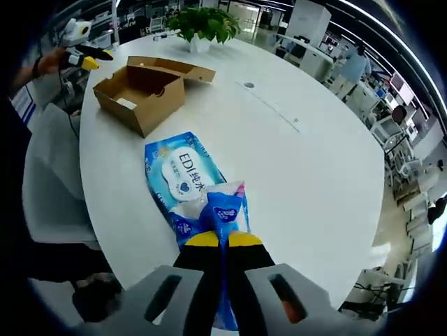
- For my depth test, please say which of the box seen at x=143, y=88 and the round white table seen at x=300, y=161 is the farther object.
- the box
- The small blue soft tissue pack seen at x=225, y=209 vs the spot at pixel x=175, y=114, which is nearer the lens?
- the small blue soft tissue pack seen at x=225, y=209
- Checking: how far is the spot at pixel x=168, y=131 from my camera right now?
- 0.328 meters
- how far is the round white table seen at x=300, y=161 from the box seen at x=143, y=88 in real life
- 0.529 meters
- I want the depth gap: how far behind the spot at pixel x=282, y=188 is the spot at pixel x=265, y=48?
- 2.952 meters
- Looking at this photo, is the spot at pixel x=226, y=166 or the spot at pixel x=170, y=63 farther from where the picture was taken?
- the spot at pixel x=170, y=63
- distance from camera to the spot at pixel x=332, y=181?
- 0.317 meters
